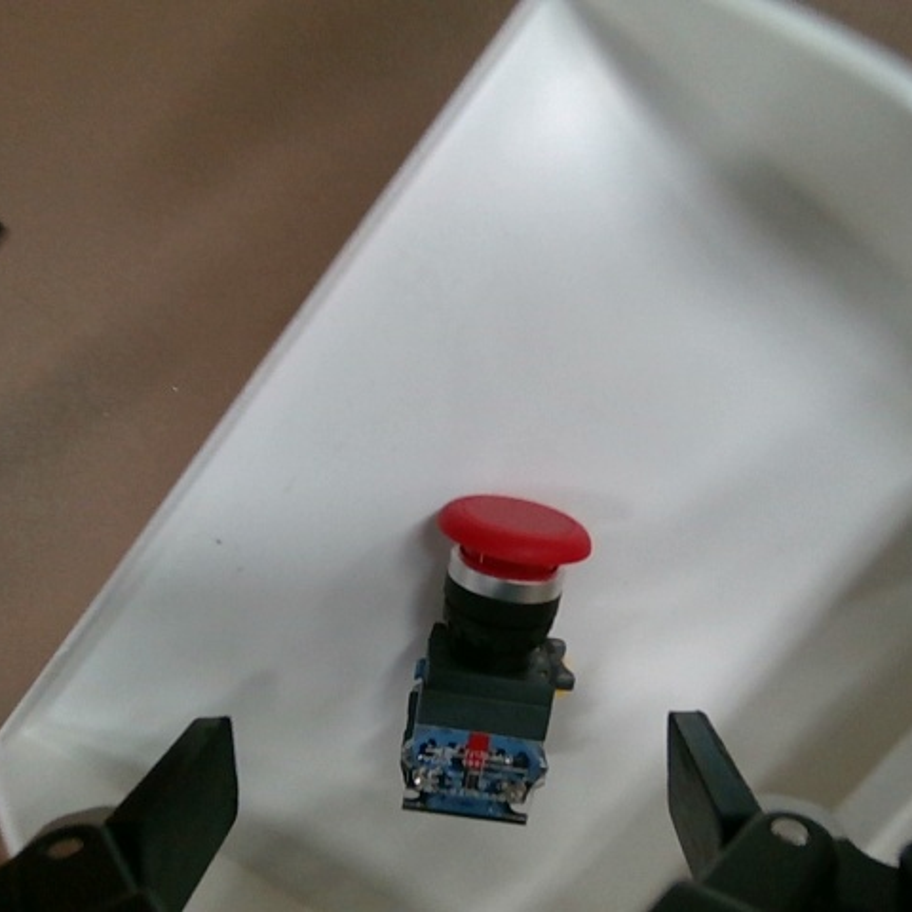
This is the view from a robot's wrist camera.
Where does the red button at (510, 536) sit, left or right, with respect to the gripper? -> right
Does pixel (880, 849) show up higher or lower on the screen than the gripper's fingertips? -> lower
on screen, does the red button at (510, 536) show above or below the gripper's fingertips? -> above
